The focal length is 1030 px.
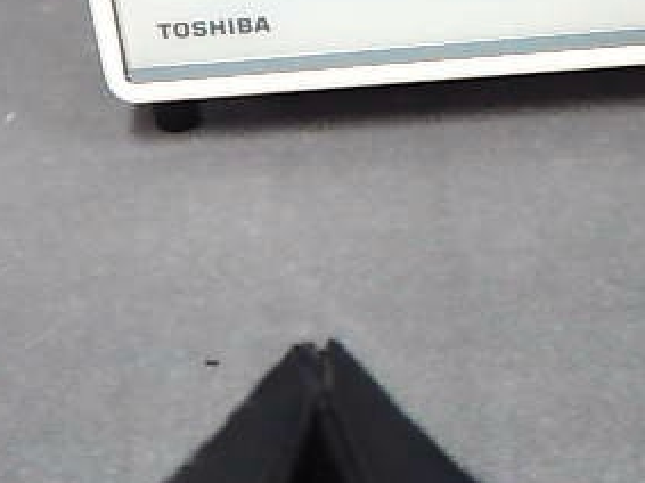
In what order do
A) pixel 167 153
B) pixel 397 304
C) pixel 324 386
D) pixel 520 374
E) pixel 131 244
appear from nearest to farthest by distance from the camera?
pixel 324 386, pixel 520 374, pixel 397 304, pixel 131 244, pixel 167 153

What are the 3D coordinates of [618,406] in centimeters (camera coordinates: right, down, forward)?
(8.1, 4.5, 28.7)

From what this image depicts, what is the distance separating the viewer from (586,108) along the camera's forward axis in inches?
16.45

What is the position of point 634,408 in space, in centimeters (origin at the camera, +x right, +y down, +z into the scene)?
(8.5, 4.5, 28.7)

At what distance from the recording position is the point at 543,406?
29.0cm

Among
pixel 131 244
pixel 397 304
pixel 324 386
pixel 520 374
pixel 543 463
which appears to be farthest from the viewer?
pixel 131 244

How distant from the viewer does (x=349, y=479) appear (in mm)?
97

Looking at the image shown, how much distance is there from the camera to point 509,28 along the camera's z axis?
1.269 ft

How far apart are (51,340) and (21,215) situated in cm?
7.8

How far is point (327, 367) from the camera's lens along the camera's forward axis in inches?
4.85

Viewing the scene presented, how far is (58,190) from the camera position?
15.78 inches

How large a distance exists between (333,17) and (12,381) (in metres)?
0.17

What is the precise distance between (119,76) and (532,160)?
0.16m

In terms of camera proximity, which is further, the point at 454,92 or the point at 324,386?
the point at 454,92

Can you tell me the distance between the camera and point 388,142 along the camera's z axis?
1.342ft

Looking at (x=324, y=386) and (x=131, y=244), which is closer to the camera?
(x=324, y=386)

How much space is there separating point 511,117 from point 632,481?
0.614 feet

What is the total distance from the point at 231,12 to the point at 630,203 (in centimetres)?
15.9

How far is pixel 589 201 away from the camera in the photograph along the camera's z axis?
366 mm

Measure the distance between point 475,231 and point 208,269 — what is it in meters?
0.09

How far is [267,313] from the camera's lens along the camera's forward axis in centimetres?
33.1

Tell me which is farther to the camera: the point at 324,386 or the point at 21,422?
the point at 21,422

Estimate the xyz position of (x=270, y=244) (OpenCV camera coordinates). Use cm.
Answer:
(-1.8, 0.1, 36.1)
